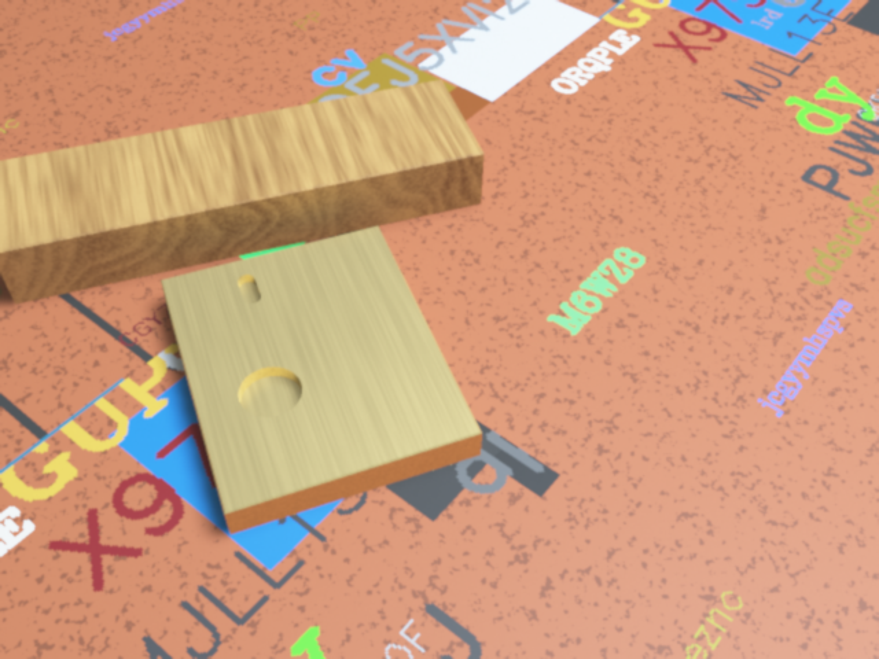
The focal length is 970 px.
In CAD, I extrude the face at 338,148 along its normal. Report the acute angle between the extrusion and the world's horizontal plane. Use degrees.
90°

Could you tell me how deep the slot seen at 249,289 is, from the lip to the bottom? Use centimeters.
0.4 centimeters

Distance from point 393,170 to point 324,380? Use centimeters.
9.6 centimeters

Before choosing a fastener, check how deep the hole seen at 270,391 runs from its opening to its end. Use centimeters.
0.5 centimeters

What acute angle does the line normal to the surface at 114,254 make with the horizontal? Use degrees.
0°

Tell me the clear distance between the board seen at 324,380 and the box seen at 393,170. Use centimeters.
1.2 centimeters

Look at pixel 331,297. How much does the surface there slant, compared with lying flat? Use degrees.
0°

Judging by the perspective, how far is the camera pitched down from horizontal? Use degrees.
49°

